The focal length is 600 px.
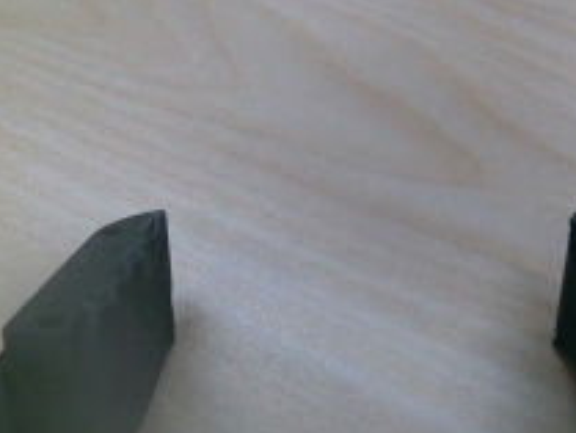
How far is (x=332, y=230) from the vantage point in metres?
0.117

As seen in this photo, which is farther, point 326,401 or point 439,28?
point 439,28

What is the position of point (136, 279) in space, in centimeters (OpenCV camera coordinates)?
(-1.9, 0.8, 7.7)

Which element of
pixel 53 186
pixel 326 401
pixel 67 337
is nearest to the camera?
pixel 67 337

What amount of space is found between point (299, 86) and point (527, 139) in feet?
0.167

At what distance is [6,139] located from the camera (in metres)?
0.131

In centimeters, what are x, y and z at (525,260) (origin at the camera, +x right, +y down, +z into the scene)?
(4.5, 0.8, 11.2)

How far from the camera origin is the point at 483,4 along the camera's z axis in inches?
5.73

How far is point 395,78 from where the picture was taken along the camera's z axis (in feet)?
0.442

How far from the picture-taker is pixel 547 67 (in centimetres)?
13.5

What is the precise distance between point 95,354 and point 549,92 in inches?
4.39

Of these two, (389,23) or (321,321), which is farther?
(389,23)

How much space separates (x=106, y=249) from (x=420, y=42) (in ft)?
0.308

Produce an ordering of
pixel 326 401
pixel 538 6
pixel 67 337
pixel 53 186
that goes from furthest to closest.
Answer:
pixel 538 6
pixel 53 186
pixel 326 401
pixel 67 337

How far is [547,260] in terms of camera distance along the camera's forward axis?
11.1 cm

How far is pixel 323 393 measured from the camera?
0.101 m

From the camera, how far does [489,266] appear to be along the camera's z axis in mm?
111

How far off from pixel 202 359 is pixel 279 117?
0.180 feet

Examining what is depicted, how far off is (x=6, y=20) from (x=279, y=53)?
6.8 centimetres

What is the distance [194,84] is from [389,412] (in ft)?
0.270

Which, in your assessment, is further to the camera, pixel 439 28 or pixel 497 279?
pixel 439 28

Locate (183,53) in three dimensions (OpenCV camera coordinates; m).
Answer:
(-0.024, -0.038, 0.141)

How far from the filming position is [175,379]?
104 millimetres
